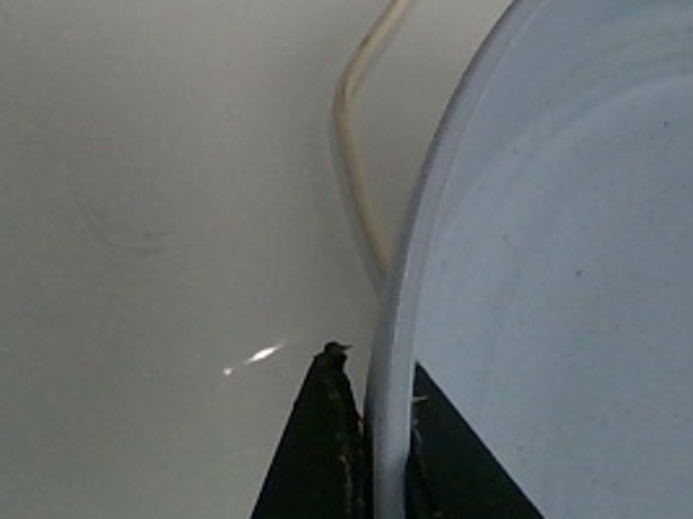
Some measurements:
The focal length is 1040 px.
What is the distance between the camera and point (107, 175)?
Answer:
Looks like 0.375 meters.
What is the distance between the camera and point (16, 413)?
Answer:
Looks like 0.328 meters.
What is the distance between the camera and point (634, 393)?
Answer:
Looks like 0.137 meters.
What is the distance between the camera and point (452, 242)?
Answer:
Looks like 0.125 meters.
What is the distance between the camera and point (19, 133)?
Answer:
Looks like 0.361 meters.
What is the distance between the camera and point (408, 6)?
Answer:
Looks like 0.493 meters.
